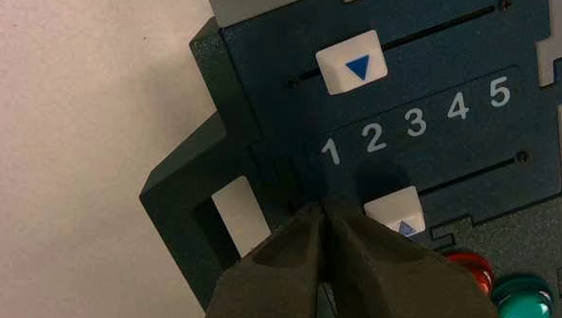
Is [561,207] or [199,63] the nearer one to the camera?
[199,63]

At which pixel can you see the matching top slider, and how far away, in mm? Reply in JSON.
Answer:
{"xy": [351, 61], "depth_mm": 113}

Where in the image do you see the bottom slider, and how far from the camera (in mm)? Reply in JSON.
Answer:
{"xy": [394, 209], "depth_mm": 140}

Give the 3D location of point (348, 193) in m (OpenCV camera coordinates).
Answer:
(0.024, 0.012, 0.148)

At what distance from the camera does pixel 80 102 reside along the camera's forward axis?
0.215 metres

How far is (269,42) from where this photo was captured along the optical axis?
0.409 feet

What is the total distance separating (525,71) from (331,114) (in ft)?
0.218

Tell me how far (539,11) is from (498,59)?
0.019 metres

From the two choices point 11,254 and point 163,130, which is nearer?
point 163,130

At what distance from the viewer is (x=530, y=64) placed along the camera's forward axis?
5.26 inches

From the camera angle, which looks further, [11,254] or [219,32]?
[11,254]

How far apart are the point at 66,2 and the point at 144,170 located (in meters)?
0.092

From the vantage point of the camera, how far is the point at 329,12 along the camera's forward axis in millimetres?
122

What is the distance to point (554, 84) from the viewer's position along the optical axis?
137 millimetres

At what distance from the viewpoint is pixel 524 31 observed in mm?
129

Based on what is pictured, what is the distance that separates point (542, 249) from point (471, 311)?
0.121 meters

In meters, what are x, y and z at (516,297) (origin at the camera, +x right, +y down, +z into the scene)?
(0.097, 0.057, 0.168)

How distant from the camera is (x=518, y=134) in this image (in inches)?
5.65

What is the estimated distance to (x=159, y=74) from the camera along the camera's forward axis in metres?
0.212
